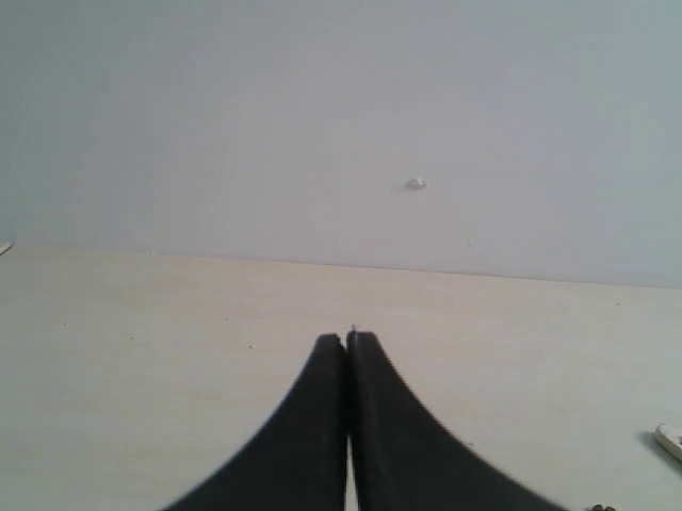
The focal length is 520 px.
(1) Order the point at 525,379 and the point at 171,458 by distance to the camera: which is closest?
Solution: The point at 171,458
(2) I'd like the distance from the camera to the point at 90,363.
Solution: 474 millimetres
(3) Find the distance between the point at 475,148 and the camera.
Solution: 648 millimetres
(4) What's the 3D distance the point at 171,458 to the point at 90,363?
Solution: 145 millimetres
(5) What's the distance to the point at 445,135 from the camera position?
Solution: 641 millimetres
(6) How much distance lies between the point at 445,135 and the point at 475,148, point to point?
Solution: 42 millimetres
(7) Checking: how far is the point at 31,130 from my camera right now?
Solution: 632 millimetres
